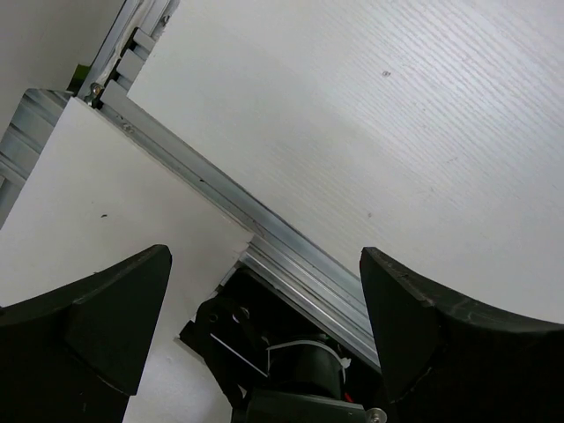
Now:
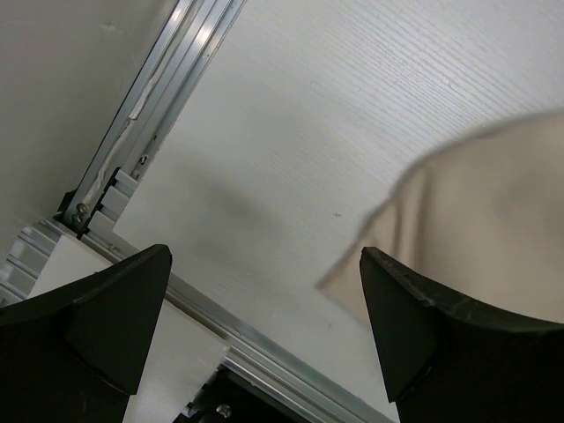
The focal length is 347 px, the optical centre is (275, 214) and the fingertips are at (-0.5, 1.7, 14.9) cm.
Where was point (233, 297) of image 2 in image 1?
[260, 180]
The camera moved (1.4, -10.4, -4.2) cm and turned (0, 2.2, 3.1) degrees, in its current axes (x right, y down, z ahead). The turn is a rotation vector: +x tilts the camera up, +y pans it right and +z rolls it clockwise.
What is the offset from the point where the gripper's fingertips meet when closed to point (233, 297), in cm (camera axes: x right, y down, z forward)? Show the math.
Match in image 1: (260, 180)
Lens distortion: small
Corrected for the turn = (260, 180) rotated by (0, -2.2, -3.1) degrees = (245, 181)
Disparity in y = 181 − 297 = -116 px
Pixels from centre = 181 − 214 = -33 px
Depth = (focal length × move down − pixels from centre × move ahead) / disparity = (347 × (-10.4) − (-33) × (-4.2)) / (-116) = (-3608.8 − 138.6) / (-116) = -3747.4 / (-116) = 32.3 cm
Right of the camera = (x − centre x) × depth / focal length = (233 − 275) × 32.3 / 347 = -3.9 cm
Down from the camera = (y − centre y) × depth / focal length = (297 − 214) × 32.3 / 347 = 7.7 cm
Offset = (right, down, depth) − fingertips = (-3.9, 7.7, 32.3) − (-0.5, 1.7, 14.9) = (-3.4, 6.0, 17.4) cm
Would closing now pinch that exact spot? no
